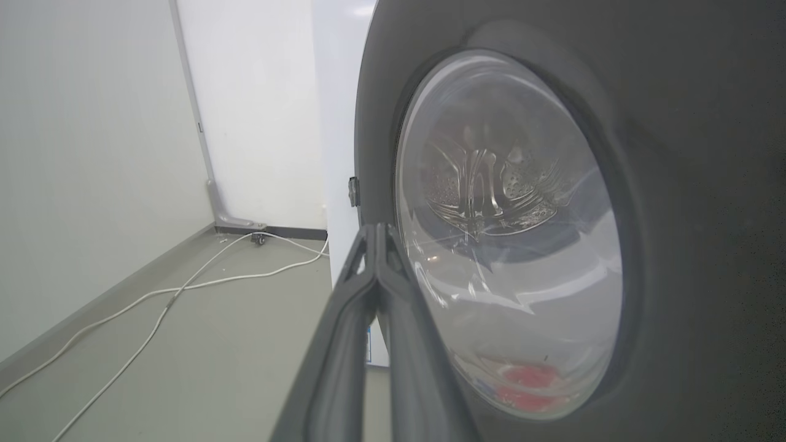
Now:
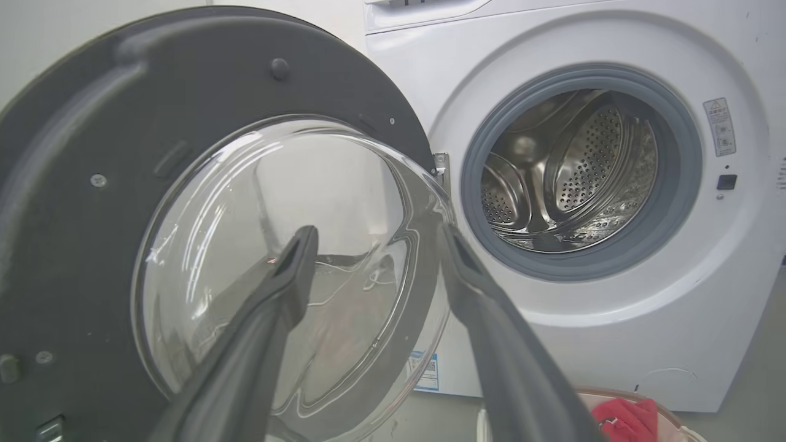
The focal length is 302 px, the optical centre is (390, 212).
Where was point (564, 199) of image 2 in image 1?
[510, 187]
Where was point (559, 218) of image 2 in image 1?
[504, 205]
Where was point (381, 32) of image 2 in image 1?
out of view
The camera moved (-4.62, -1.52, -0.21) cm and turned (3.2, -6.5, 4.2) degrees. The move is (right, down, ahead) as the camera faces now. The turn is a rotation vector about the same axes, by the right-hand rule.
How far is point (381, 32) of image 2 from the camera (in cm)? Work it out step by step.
Match in image 1: out of view, so can't triangulate
Depth by eye ≈ 42.8 cm
